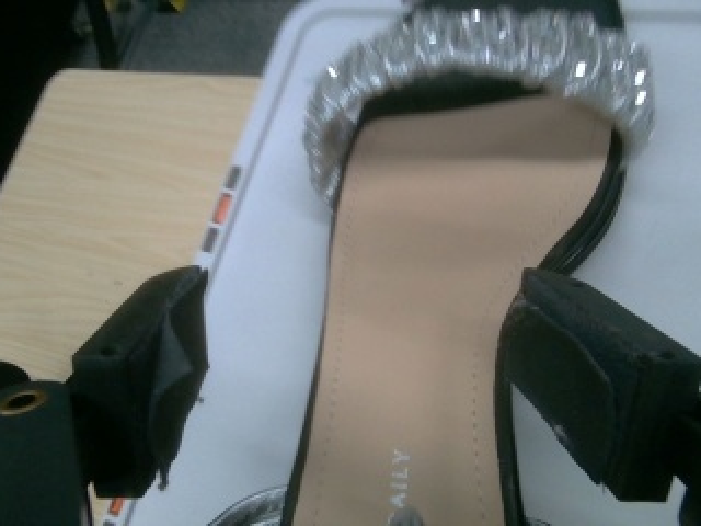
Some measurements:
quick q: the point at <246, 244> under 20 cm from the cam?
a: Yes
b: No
b
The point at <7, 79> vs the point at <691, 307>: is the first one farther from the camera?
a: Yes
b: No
a
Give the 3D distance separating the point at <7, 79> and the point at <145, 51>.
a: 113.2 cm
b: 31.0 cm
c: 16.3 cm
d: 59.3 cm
d
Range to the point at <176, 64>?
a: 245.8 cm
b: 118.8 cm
b
